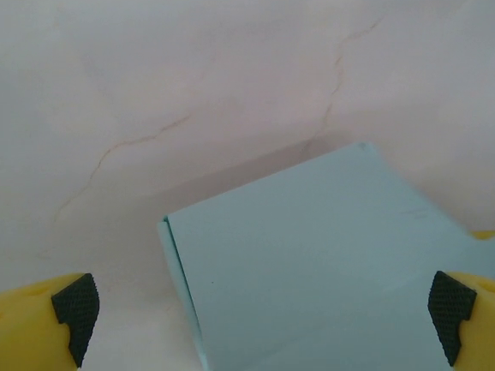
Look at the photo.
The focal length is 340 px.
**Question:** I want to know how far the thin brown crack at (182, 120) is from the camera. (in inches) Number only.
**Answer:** 11.1

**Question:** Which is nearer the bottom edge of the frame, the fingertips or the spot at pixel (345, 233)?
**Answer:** the fingertips

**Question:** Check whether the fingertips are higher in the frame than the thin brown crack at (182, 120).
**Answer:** no

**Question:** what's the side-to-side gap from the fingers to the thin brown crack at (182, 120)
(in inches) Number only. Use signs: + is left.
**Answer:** 2.6

